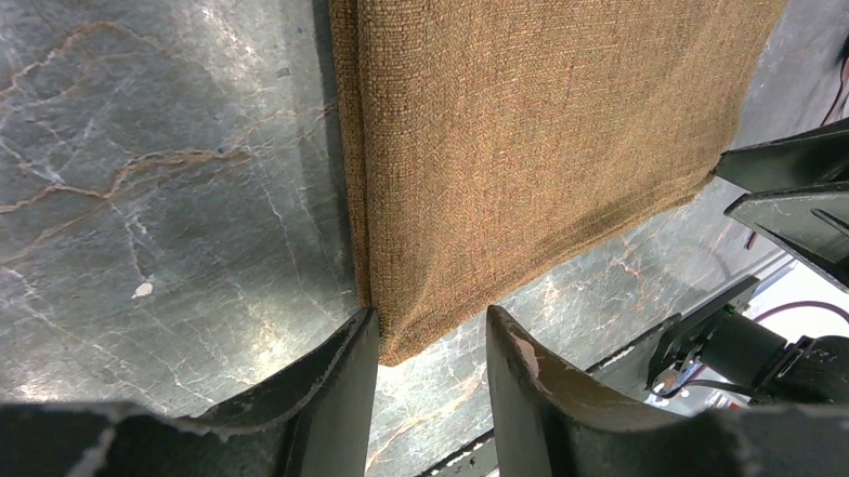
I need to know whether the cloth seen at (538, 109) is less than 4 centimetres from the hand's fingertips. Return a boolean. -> False
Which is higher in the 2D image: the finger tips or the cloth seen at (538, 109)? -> The cloth seen at (538, 109)
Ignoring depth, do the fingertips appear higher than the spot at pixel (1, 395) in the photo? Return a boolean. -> True
